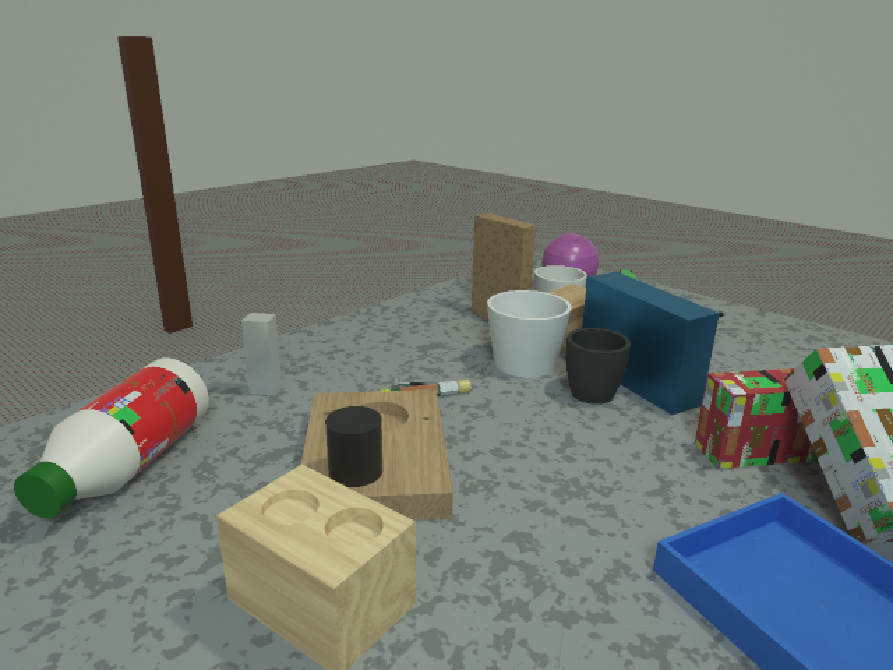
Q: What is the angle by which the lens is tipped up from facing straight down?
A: Roughly 67 deg
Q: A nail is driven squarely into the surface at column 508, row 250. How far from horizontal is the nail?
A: Roughly 0 deg
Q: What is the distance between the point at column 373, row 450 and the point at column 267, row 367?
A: Roughly 6.9 inches
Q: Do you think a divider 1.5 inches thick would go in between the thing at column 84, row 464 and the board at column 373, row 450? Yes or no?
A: Yes
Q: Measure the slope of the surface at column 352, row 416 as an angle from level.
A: Roughly 0 deg
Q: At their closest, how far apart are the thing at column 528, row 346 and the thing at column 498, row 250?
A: Roughly 1.5 inches
